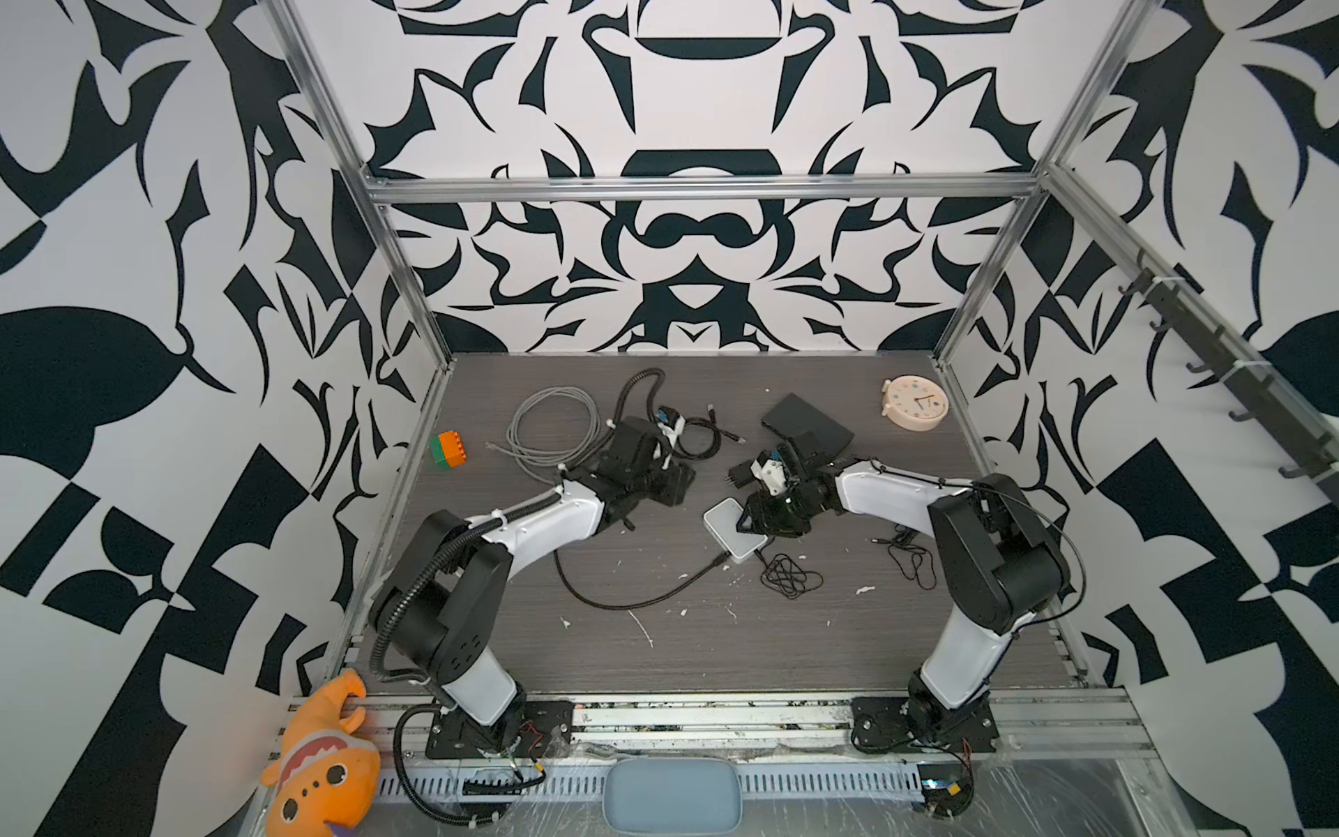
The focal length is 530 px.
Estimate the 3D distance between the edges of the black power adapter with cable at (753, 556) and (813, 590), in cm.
11.1
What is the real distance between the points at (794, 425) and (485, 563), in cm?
76.6
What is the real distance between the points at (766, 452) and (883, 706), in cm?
41.8
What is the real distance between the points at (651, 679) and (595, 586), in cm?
17.2
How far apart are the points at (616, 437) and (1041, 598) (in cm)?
49.9
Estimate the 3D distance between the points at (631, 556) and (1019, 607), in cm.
59.6
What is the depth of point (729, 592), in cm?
88.7
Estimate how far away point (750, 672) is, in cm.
81.3
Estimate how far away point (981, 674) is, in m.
0.59
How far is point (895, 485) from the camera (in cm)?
61.4
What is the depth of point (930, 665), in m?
0.65
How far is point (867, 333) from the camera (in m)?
1.26
